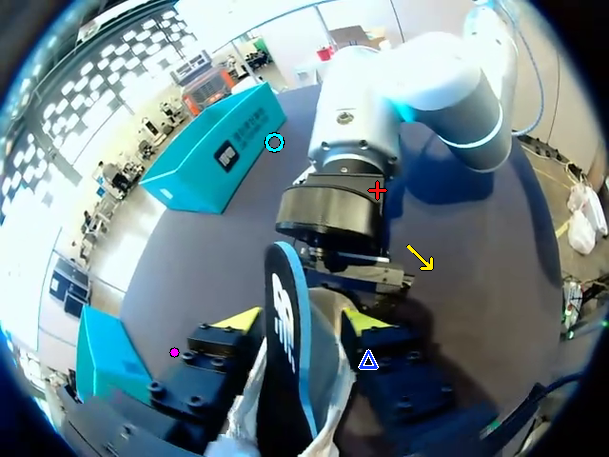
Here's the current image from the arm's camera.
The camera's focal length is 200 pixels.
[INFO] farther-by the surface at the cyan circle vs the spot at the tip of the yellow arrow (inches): 11.1
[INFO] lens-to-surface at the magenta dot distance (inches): 10.5
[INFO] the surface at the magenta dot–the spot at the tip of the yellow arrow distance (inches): 17.1
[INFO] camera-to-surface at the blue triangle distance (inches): 2.6
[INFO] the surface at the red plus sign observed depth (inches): 5.6
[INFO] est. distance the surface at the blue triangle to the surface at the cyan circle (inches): 20.4
